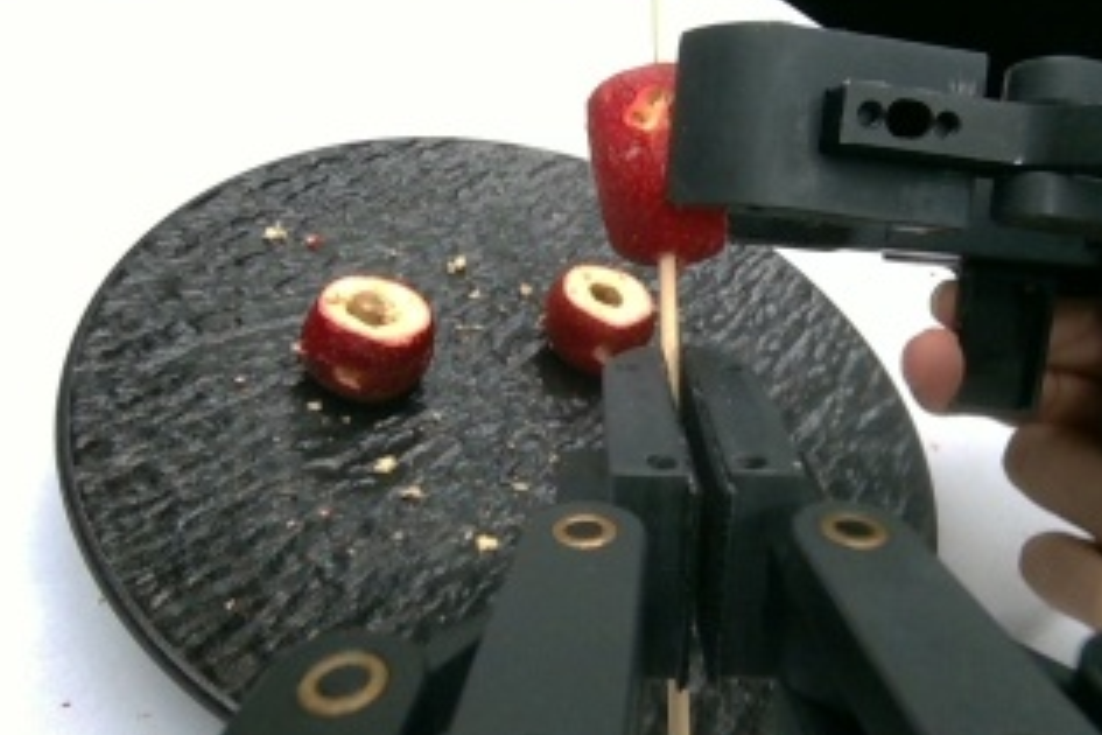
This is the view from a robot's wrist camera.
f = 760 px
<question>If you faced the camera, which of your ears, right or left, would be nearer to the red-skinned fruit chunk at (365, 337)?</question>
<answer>right</answer>
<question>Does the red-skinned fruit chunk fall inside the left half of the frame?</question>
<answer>yes</answer>
